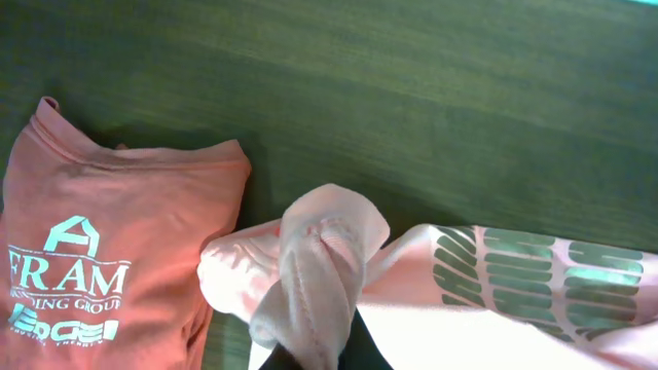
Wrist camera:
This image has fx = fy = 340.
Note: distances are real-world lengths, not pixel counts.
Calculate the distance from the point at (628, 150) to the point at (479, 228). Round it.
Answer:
16 centimeters.
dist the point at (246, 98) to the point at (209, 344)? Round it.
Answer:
23 centimeters.
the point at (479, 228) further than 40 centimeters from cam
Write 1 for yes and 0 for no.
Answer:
0
